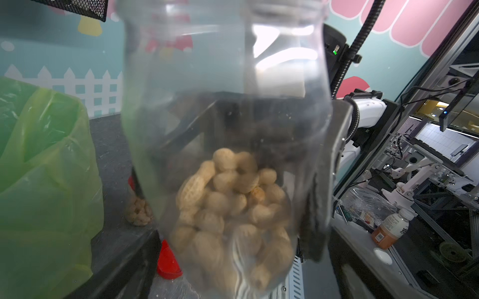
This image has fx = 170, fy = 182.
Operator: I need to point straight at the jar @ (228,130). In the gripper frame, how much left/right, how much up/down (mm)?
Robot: left: 6 mm, then up: 59 mm
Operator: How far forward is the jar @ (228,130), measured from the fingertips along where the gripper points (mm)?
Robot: 9 mm
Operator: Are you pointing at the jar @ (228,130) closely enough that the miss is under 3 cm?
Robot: no
